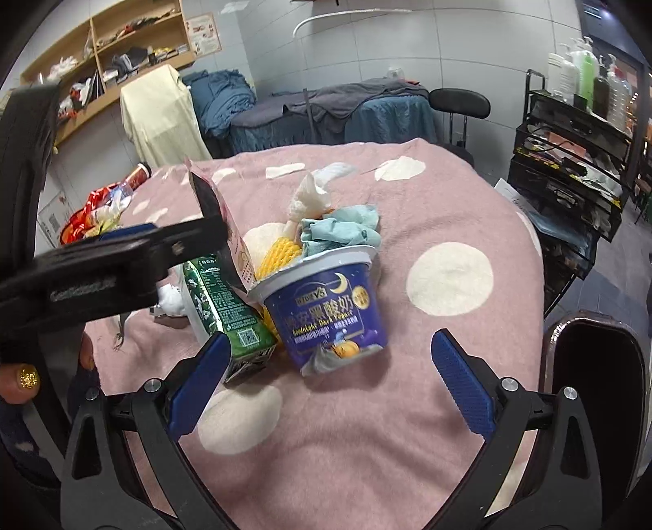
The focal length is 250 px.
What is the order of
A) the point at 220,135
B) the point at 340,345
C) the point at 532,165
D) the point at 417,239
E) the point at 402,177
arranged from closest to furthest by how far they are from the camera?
1. the point at 340,345
2. the point at 417,239
3. the point at 402,177
4. the point at 532,165
5. the point at 220,135

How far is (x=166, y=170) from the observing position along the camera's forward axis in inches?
29.79

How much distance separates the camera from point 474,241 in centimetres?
18.8

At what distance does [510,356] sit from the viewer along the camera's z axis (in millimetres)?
123

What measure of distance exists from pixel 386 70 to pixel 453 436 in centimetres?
161.2

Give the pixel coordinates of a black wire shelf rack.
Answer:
(571, 135)

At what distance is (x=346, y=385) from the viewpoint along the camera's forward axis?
0.140 metres

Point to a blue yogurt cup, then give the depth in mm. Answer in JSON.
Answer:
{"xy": [330, 310], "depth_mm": 131}

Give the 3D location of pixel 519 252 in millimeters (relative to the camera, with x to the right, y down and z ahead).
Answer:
(171, -10, 181)

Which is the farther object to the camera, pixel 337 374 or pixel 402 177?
pixel 402 177

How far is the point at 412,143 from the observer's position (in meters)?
0.334

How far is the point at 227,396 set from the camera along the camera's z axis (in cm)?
15.9

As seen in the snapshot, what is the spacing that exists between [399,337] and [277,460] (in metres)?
0.112

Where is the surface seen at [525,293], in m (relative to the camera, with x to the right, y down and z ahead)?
(0.156, 0.024, 0.156)

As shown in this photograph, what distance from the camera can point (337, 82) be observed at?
1.454 meters

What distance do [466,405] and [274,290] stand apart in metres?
0.111

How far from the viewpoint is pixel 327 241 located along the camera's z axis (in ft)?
0.641

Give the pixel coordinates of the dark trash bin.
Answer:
[595, 367]

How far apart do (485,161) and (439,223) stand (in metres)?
1.143

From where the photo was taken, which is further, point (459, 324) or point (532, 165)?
point (532, 165)
